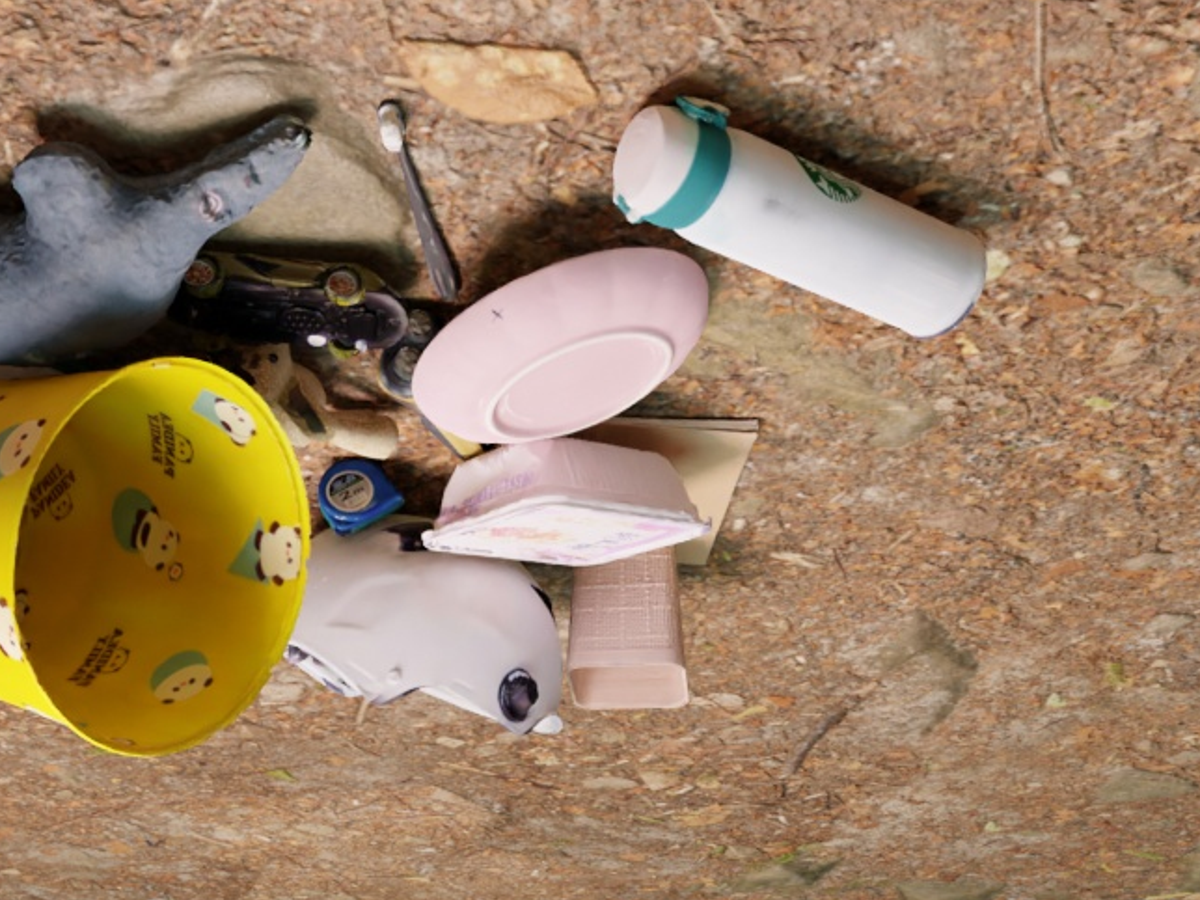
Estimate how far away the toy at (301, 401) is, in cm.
114.5
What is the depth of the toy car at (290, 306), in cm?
105.3
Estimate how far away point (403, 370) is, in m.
1.107
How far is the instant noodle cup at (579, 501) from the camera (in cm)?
118.6
